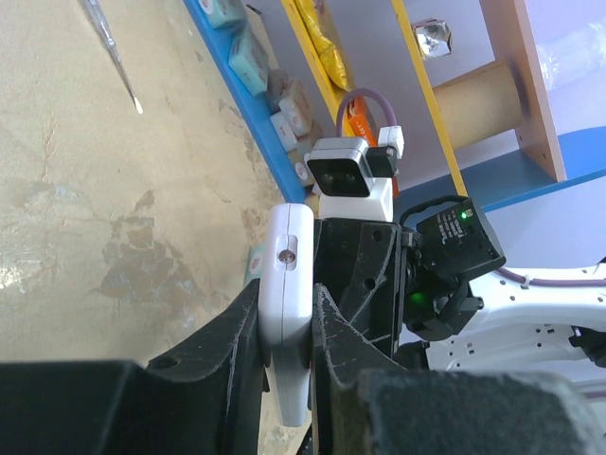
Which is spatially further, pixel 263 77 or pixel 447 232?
pixel 263 77

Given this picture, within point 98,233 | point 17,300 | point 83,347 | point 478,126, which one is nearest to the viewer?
point 17,300

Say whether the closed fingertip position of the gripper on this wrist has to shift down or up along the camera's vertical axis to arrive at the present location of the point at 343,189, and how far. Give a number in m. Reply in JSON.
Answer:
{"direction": "up", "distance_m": 0.055}

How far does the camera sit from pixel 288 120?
2.107ft

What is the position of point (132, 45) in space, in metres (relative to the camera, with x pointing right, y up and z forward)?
(-0.193, 0.202, 0.398)

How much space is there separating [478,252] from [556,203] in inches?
22.98

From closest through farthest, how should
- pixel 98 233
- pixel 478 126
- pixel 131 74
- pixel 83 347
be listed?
1. pixel 83 347
2. pixel 98 233
3. pixel 131 74
4. pixel 478 126

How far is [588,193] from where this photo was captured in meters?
0.722

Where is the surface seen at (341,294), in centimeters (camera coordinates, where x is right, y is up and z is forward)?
(2.2, -4.4, 25.7)

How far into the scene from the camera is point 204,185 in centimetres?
43.7

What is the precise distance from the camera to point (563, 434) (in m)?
0.030

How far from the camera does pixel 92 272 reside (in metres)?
0.276

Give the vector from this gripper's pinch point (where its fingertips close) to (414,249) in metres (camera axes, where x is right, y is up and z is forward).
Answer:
(0.095, 0.008, 0.158)

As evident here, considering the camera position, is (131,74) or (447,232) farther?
(131,74)

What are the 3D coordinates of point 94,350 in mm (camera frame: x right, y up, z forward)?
(-152, -85, 259)

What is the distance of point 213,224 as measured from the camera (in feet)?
1.415

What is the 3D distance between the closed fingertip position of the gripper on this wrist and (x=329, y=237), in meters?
0.126

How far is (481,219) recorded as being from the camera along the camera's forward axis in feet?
0.953

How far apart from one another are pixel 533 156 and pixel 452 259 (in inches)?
16.77

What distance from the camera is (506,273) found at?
0.385 meters

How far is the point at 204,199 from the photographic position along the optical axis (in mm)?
431

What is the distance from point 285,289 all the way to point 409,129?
0.793 m

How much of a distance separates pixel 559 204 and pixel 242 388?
0.839m

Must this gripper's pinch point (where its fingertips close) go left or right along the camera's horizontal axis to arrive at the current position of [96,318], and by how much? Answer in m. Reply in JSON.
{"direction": "left", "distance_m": 0.148}

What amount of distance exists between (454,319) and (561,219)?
550 mm

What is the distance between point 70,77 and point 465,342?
55.5 cm
